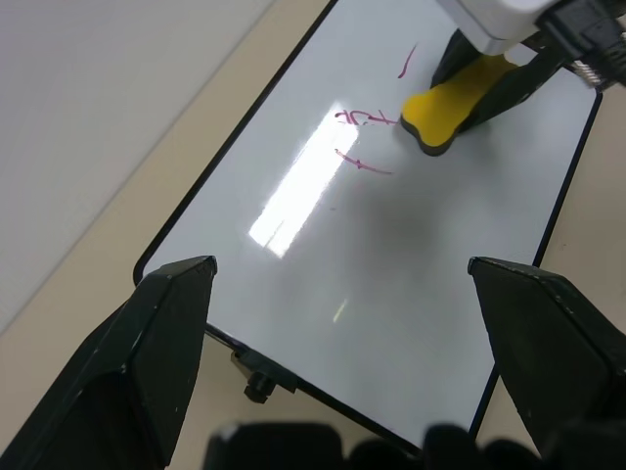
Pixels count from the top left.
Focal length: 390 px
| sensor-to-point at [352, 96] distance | 25.2 cm |
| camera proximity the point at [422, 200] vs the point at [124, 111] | the point at [422, 200] |
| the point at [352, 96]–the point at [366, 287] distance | 12.6 cm |
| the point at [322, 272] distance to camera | 21.6 cm |
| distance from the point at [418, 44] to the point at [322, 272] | 17.0 cm |
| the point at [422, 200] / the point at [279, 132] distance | 10.2 cm |
